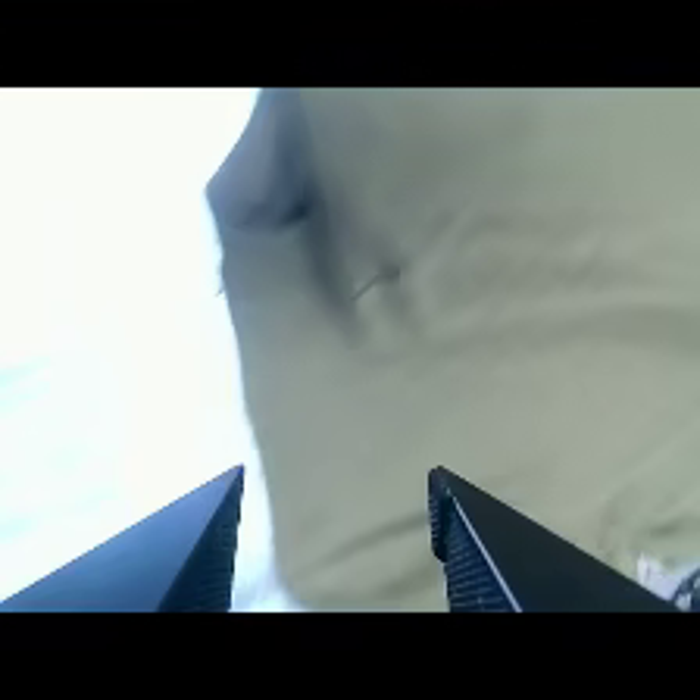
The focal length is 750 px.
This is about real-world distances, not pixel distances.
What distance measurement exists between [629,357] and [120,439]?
0.256 metres

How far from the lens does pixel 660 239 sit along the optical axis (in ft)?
1.169

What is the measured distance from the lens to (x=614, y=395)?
39.7 cm

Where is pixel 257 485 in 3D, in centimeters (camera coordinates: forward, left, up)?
(34.3, 3.2, -5.7)

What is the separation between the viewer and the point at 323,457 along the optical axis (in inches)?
13.87

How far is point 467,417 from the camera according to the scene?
368mm

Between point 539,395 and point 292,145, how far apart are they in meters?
0.188

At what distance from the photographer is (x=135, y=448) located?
0.308m

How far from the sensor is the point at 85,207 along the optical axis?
253mm

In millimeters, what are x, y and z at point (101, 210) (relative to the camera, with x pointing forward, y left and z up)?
(256, 77, 51)

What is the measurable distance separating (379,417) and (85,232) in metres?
0.158

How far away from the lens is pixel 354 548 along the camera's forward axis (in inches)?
15.35

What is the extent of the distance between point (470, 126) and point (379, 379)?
11.4 centimetres

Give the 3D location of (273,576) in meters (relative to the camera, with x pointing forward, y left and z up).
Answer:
(0.374, 0.027, -0.107)

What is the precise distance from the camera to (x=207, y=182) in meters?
0.264

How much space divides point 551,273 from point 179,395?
0.576 ft

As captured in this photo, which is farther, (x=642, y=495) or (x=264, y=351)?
(x=642, y=495)

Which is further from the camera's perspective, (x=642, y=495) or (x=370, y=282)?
(x=642, y=495)

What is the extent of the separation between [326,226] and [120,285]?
81mm

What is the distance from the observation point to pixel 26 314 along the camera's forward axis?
26.2 cm

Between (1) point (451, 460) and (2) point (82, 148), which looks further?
(1) point (451, 460)
